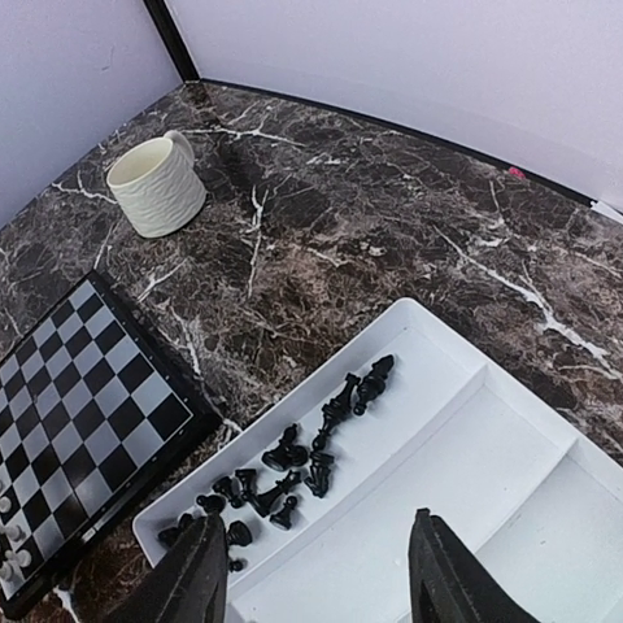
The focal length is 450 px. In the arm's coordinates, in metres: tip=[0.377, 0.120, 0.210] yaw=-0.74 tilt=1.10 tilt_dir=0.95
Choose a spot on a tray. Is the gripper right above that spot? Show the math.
Tray: pixel (456, 441)
Spot straight below the gripper: (388, 574)
Gap right in the picture ≈ 0.052 m
Gap up in the picture ≈ 0.085 m
Picture right, in the arm's axes = (cos(yaw), sin(yaw)) = (cos(-0.74), sin(-0.74)) = (0.738, -0.674)
Picture up, in the arm's axes = (-sin(yaw), cos(yaw)) = (0.674, 0.738)
Move = gap right · picture right + gap up · picture up = 0.052 · (0.738, -0.674) + 0.085 · (0.674, 0.738) = (0.096, 0.028) m
Target = tip + move = (0.377, 0.120) + (0.096, 0.028) = (0.473, 0.148) m
Length of the move = √(0.096² + 0.028²) = 0.100 m
Lined up (within 0.02 m)? 0.100 ≥ 0.02, so no
